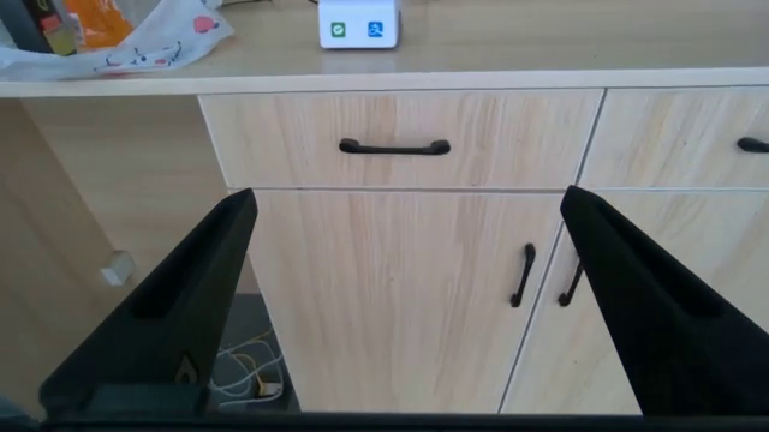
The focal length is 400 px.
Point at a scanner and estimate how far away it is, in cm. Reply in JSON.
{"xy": [356, 24], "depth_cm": 46.5}
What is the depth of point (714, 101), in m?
0.425
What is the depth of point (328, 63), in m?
0.449
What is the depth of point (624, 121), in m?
0.443
